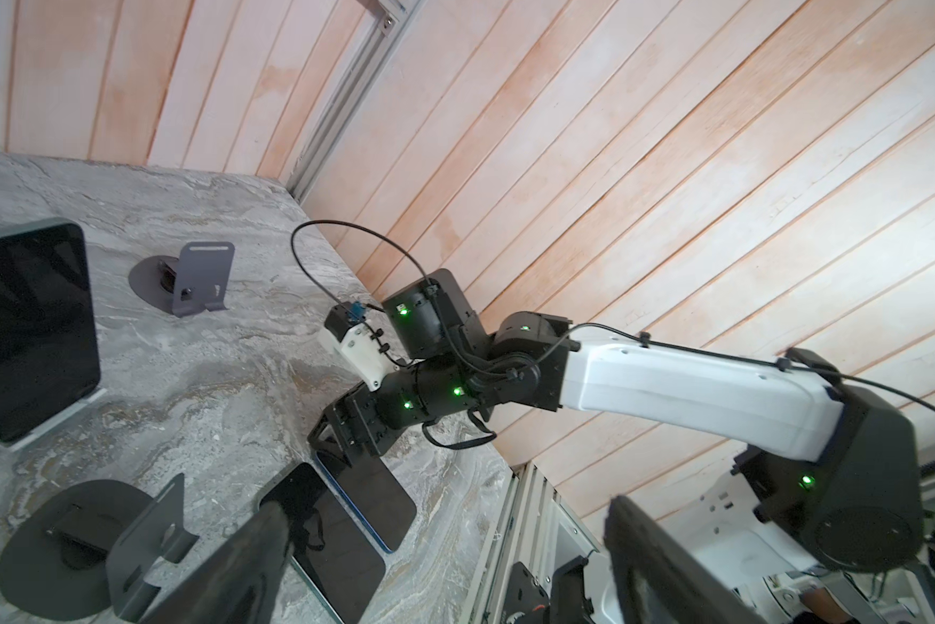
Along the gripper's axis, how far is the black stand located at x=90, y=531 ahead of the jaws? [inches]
Around 4.1 in to go.
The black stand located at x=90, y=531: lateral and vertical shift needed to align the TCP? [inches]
Needs 9.9 in left and 6.2 in down to point at the black stand located at x=90, y=531.
